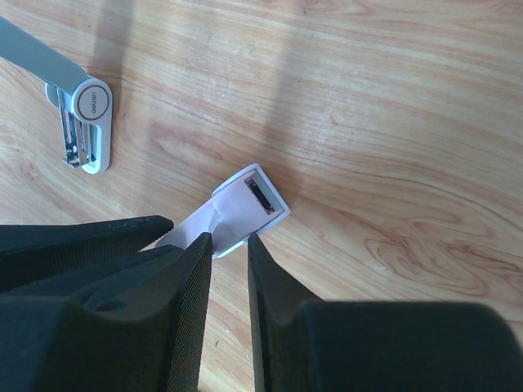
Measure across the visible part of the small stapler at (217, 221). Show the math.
Actual size ≈ 2.4 cm
Endpoints: (205, 203), (236, 247)
Apparent size = √((236 - 205)² + (247 - 203)²) = 54 px
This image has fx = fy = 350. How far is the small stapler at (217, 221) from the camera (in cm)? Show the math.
Distance = focal length · actual size / apparent size = 350 · 2.4 / 54 = 15.6 cm
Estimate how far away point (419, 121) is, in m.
0.125
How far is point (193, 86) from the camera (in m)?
0.175
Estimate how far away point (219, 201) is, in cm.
15.1
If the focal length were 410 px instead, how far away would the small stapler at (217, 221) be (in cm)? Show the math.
Distance = focal length · actual size / apparent size = 410 · 2.4 / 54 = 18.2 cm
